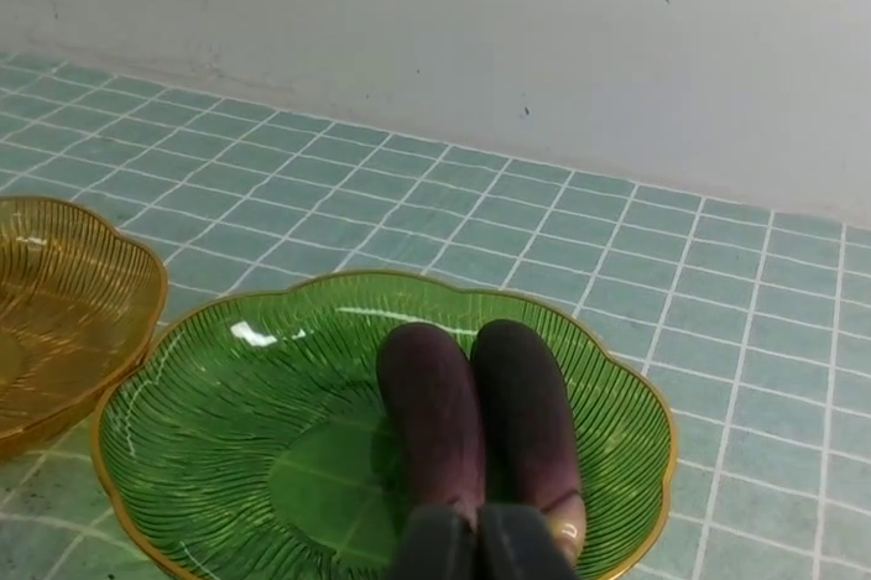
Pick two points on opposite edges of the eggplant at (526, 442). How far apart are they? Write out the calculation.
Actual size: about 3.6 cm
Edges: (496, 449), (574, 433)
Apparent size = sqrt((574 - 496)^2 + (449 - 433)^2) = 80 px
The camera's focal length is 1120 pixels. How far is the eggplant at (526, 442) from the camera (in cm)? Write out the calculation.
Distance = focal length * actual size / apparent size = 1120 * 3.6 / 80 = 50.4 cm
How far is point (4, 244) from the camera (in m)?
0.625
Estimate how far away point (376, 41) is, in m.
0.869
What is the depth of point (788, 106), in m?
0.785
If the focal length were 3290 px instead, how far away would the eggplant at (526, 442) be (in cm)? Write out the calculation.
Distance = focal length * actual size / apparent size = 3290 * 3.6 / 80 = 148.1 cm
